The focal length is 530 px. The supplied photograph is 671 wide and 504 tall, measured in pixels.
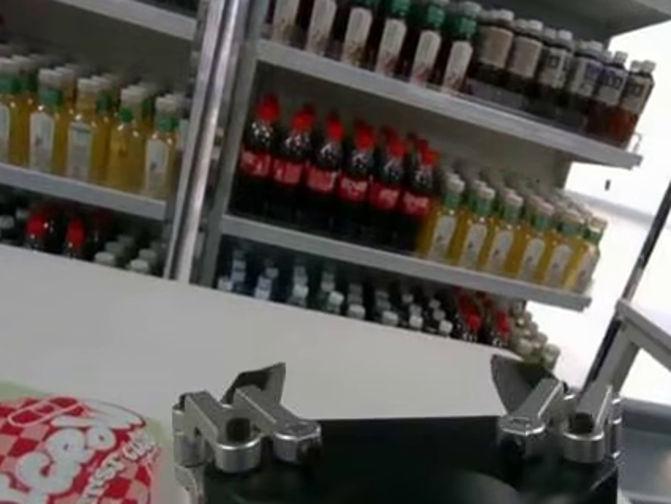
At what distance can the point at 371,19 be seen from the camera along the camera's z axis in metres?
1.065

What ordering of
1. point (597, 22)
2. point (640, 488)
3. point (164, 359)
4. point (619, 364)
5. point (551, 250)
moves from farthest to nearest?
point (640, 488) → point (597, 22) → point (551, 250) → point (619, 364) → point (164, 359)

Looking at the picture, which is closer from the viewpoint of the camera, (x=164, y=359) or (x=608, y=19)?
(x=164, y=359)

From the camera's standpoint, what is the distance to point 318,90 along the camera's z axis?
4.503 feet

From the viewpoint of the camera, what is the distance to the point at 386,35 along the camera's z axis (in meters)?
1.067

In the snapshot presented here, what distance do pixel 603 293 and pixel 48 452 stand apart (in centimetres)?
193.2

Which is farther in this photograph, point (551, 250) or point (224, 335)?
point (551, 250)

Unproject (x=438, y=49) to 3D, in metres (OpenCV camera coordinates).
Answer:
(0.215, -0.420, 1.078)

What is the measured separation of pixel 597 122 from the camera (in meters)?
1.154

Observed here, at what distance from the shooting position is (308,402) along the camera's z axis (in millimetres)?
449

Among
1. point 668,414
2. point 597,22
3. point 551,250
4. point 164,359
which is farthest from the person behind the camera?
point 668,414

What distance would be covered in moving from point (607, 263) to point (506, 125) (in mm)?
997

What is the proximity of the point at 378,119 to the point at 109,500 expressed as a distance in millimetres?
1251

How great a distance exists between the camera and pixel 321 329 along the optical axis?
57.5cm

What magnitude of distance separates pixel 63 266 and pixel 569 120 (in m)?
1.040

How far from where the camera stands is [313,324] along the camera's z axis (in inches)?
22.93

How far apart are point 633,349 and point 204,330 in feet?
3.050

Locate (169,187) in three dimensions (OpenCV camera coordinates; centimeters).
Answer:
(-33.4, -13.1, 109.9)

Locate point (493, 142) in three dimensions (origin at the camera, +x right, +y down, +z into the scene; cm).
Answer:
(45.0, -30.9, 145.7)

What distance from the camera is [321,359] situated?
0.518m

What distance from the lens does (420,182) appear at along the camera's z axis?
113.1 centimetres

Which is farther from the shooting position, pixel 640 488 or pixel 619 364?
pixel 640 488

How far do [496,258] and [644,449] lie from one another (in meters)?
1.462
